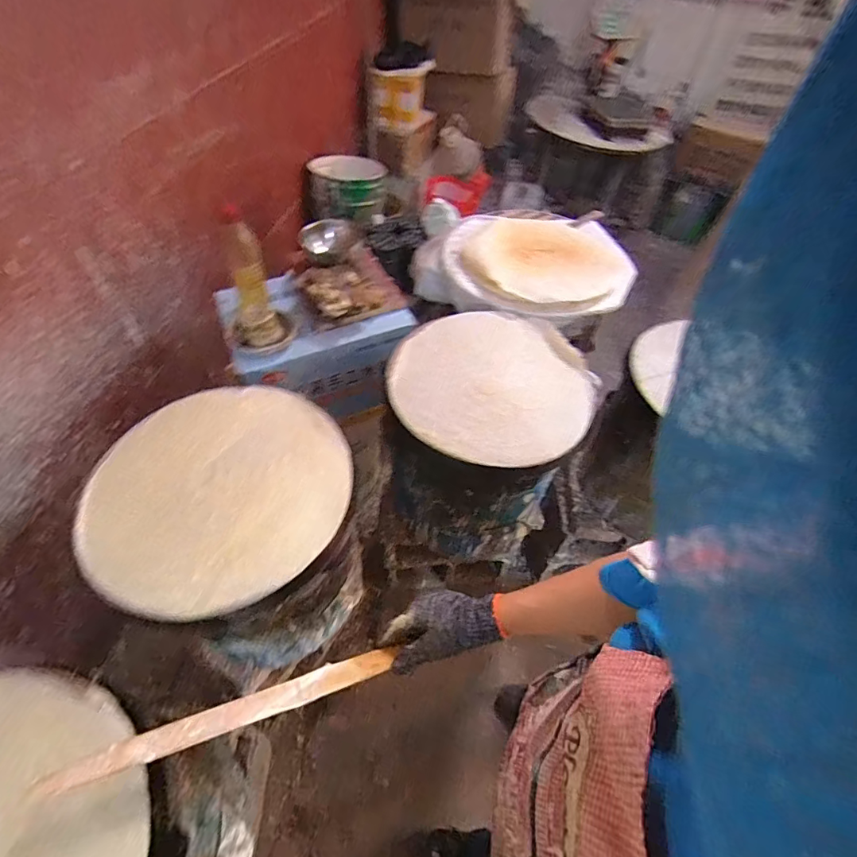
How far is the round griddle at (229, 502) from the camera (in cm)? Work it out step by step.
Endpoints: (75, 508), (349, 506)
True size ≈ 40.7 cm
Size in pixels = √((349 − 75)² + (508 − 506)²) = 274 px
Focal length ≈ 470 px
Distance = focal length × true size / size in pixels = 470 × 40.7 / 274 = 69.8 cm
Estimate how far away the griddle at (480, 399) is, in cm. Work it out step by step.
Endpoints: (385, 389), (599, 389)
True size ≈ 40.0 cm
Size in pixels = 599 − 385 = 214 px
Distance = focal length × true size / size in pixels = 470 × 40.0 / 214 = 87.9 cm
